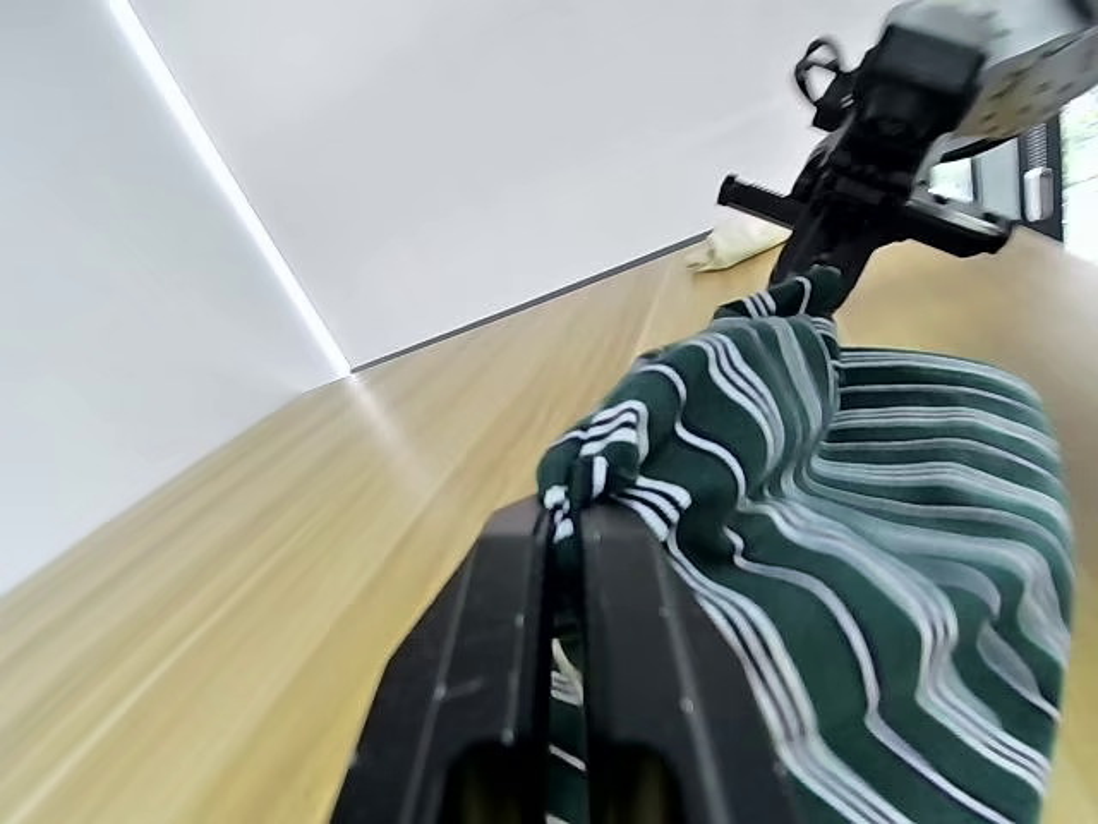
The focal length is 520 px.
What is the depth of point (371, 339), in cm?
96.4
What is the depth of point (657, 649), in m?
0.059
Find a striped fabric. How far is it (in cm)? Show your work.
Location: (832, 575)
Edge pixels: (683, 342), (1049, 752)
Apparent size = sqrt((1049 - 683)^2 + (752 - 342)^2) = 550 px
Physical size ≈ 12.4 cm
Depth = focal length * physical size / apparent size = 520 * 12.4 / 550 = 11.7 cm
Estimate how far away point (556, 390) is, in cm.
46.8
